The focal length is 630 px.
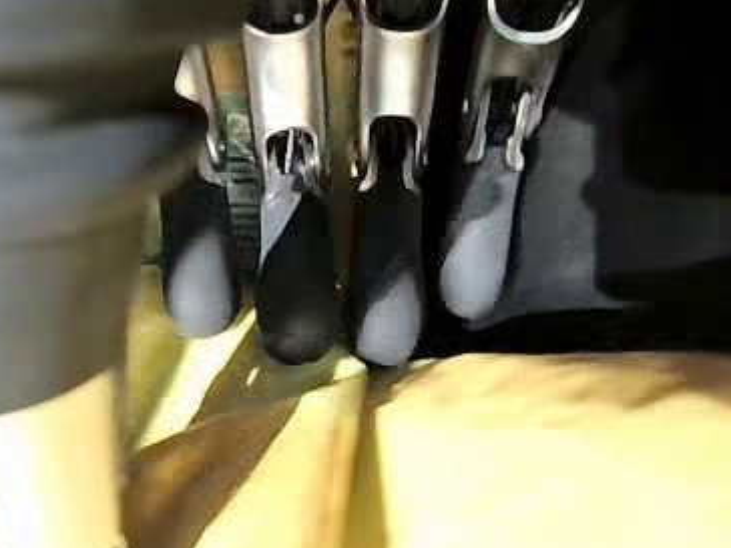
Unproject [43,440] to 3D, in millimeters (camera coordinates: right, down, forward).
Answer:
(-30, 16, 56)

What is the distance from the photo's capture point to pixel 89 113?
4.8cm

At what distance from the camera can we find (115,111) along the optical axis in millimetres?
50

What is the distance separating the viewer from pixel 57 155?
4.7 cm

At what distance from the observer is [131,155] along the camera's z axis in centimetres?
5.1

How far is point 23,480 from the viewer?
5.7 cm

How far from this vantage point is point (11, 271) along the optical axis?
0.048 meters

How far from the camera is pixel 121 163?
5.0 centimetres

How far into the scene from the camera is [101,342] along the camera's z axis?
0.191 feet

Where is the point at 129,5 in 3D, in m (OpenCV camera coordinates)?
(-0.017, -0.019, 0.045)

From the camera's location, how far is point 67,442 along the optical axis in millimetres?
58

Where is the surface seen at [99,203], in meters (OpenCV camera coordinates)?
(-0.022, -0.006, 0.050)
